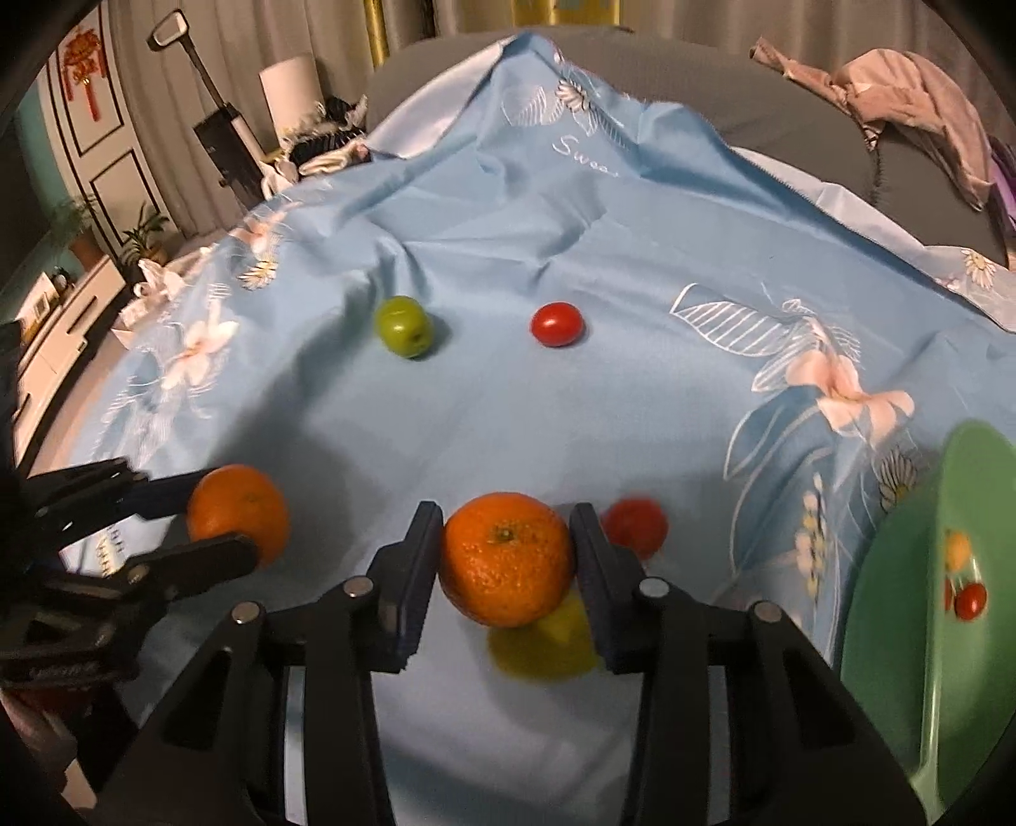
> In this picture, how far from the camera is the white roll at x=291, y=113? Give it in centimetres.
approximately 70.0 cm
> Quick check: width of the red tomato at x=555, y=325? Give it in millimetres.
approximately 29 mm
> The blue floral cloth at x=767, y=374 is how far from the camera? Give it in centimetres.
approximately 18.9 cm
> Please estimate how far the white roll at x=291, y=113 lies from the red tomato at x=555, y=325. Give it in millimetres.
approximately 1117 mm
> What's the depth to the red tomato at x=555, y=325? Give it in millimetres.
approximately 214 mm
